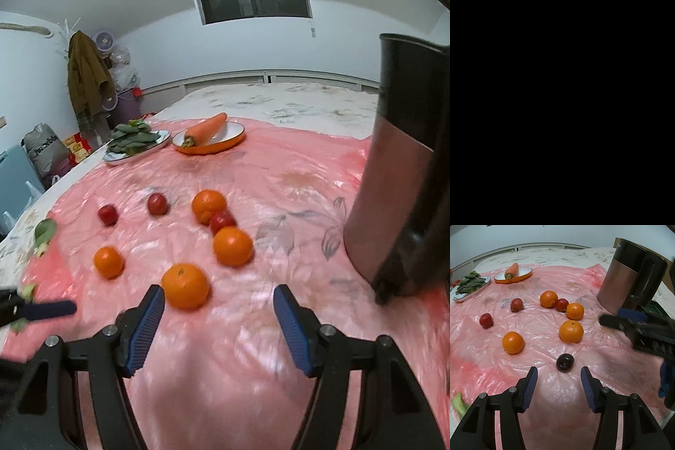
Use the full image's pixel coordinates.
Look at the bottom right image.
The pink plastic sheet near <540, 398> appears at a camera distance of 0.12 m.
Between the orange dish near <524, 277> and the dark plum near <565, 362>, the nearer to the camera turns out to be the dark plum.
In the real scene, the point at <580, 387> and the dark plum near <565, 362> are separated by 0.04 m, point to point.
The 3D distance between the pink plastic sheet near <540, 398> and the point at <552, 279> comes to 0.38 m.
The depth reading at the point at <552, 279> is 0.35 m.
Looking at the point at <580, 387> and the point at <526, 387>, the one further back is the point at <580, 387>.
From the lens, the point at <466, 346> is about 0.15 m away.
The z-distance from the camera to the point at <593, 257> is 0.79 m.
